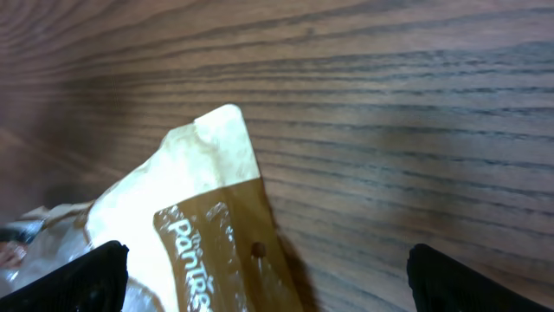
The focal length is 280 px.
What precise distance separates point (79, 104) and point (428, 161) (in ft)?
0.790

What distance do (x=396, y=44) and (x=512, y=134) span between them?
0.055 metres

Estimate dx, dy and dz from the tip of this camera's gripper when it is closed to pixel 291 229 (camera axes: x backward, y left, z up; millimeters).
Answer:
(-44, -9, -2)

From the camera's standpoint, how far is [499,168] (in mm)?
103

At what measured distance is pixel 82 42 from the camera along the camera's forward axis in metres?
0.214

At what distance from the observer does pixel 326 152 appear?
0.131m

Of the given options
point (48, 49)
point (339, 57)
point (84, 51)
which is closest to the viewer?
point (339, 57)

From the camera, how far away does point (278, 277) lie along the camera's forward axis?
136 mm

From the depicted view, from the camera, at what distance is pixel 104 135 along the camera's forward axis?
0.202 meters

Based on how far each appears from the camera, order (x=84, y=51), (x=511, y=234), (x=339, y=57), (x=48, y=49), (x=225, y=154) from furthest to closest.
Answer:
(x=48, y=49) → (x=84, y=51) → (x=225, y=154) → (x=339, y=57) → (x=511, y=234)

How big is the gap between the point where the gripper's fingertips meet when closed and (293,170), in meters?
0.052

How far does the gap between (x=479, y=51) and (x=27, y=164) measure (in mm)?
335

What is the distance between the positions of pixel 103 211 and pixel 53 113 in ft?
0.430

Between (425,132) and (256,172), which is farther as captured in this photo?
(256,172)

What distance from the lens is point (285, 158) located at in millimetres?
141

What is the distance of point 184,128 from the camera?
16.0cm

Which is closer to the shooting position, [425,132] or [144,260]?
[425,132]

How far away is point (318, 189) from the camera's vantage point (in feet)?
0.437

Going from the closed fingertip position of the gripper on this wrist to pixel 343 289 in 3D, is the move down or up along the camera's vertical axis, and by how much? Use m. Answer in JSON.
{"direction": "down", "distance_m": 0.027}

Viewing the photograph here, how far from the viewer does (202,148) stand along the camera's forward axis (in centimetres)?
14.9

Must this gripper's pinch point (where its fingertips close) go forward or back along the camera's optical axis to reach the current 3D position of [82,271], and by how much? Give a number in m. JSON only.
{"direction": "back", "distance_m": 0.023}

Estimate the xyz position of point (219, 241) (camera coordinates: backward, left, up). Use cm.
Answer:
(-13.4, 2.6, -4.2)

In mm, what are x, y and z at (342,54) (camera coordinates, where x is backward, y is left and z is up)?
(-128, -31, 46)

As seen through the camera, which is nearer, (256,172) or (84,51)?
(256,172)

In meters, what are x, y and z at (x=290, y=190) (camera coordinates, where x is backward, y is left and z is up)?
(-0.139, -0.008, -0.018)

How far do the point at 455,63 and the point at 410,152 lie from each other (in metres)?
0.038
